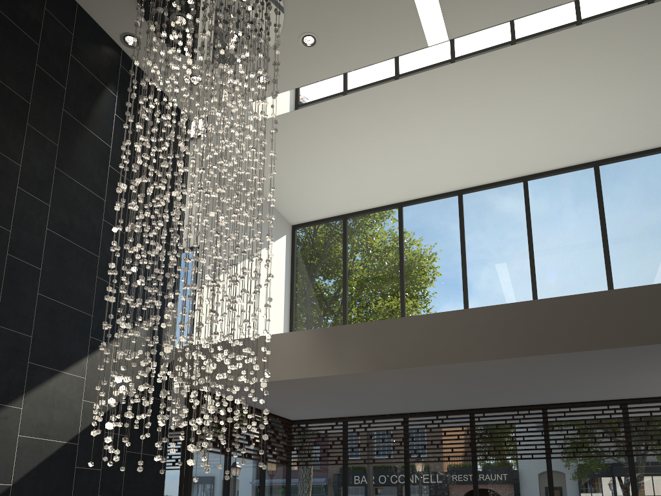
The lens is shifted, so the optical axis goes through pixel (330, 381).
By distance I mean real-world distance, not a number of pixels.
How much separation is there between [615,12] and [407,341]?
11.6ft

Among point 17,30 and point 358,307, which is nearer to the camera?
point 17,30

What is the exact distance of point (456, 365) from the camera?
503 centimetres

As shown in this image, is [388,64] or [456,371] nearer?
[456,371]

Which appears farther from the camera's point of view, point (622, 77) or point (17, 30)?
point (622, 77)

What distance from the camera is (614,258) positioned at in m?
6.84

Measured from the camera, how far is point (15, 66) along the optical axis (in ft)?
14.2

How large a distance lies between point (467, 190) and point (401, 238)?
110 centimetres

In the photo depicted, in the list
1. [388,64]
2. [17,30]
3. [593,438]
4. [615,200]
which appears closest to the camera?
[17,30]

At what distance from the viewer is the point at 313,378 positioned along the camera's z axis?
5.54 m

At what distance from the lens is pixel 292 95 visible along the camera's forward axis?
6087 mm

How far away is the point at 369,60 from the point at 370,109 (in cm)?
70

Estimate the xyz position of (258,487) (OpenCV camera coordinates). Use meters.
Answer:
(-0.93, 1.36, 7.18)

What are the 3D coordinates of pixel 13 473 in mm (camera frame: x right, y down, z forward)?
(-2293, 661, 4031)

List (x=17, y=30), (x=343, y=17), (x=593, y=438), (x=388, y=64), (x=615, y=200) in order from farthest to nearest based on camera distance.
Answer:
(x=615, y=200)
(x=593, y=438)
(x=388, y=64)
(x=343, y=17)
(x=17, y=30)

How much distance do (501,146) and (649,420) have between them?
3712 mm

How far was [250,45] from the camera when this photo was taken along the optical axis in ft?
16.9

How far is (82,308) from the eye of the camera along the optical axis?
15.6 ft

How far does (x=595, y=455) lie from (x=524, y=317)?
258 cm

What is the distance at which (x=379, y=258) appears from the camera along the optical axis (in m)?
8.11

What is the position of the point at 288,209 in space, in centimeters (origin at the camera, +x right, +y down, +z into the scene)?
(-63, -259, 836)

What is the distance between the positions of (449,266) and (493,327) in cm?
299

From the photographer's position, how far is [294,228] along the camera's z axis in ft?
28.8
